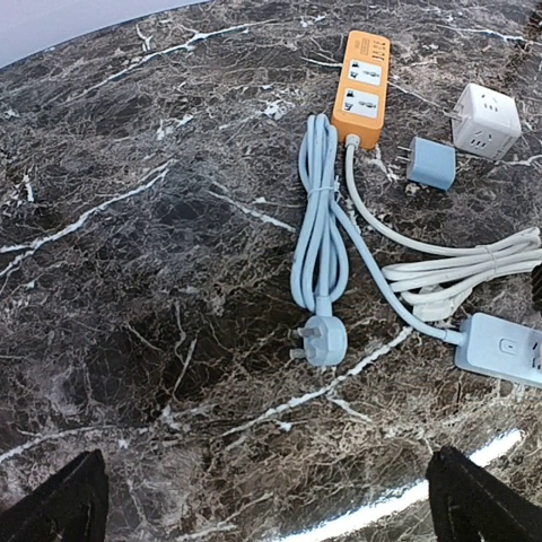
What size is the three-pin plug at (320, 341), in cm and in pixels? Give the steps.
Actual size: about 3.7 cm
Edges: (314, 365), (328, 316)
Size in pixels = sqrt((328 - 314)^2 + (365 - 316)^2) = 51 px
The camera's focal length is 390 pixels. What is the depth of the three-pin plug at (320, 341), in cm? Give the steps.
Distance from the camera = focal length * actual size / size in pixels = 390 * 3.7 / 51 = 28.3 cm
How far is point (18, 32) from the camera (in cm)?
40.1
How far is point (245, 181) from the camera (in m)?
0.343
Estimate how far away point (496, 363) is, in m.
0.261
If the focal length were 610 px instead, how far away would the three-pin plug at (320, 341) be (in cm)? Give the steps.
Distance from the camera = focal length * actual size / size in pixels = 610 * 3.7 / 51 = 44.3 cm
